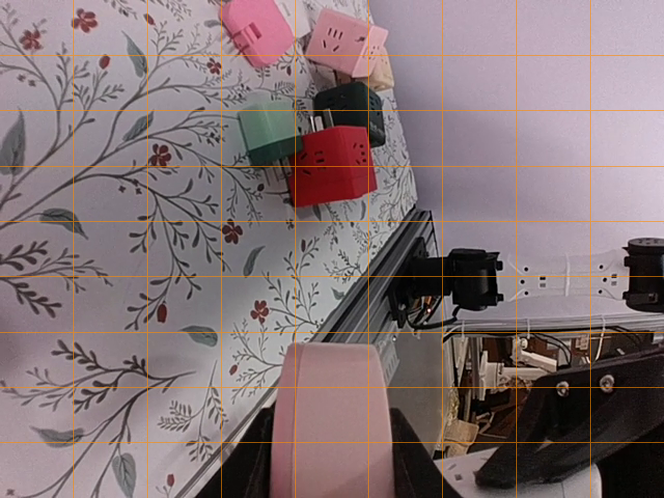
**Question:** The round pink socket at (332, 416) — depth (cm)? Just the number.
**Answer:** 7.7

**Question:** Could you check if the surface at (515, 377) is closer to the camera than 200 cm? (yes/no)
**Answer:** Yes.

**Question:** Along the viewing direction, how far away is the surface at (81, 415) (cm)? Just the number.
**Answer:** 13.0

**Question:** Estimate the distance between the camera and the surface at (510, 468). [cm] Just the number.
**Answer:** 7.6

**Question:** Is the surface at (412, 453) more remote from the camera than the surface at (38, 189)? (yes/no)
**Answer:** No.

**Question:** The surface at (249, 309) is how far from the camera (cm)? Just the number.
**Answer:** 24.6

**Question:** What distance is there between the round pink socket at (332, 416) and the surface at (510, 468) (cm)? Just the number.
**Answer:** 5.5

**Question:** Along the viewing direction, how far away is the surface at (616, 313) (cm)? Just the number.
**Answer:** 60.5

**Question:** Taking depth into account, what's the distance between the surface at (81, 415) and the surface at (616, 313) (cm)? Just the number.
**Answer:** 90.7

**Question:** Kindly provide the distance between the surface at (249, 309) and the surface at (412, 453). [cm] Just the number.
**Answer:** 19.3

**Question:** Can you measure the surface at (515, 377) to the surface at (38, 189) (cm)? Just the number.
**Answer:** 149.4

